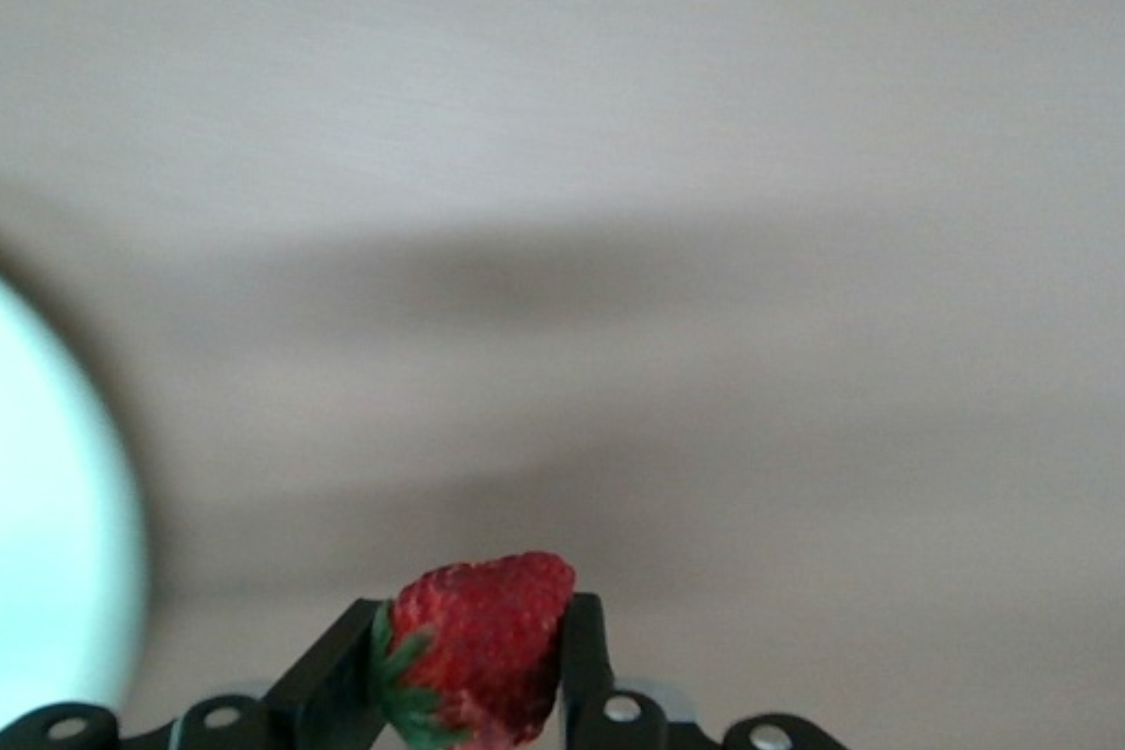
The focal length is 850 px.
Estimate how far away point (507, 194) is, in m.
0.24
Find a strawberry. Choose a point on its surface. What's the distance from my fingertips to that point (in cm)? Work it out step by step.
Where the fingertips would meet: pixel (466, 642), depth ≈ 16.4 cm
Strawberry: pixel (476, 652), depth ≈ 13.3 cm
Forward = object depth − fingertip depth = 13.3 − 16.4 = -3.1 cm
Right of the fingertips ≈ 0.4 cm
Down from the fingertips ≈ -1.0 cm
Distance = √(forward² + right² + down²) = √((-3.1)² + 0.4² + (-1.0)²) = 3.3 cm
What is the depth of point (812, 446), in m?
0.25
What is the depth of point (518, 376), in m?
0.24
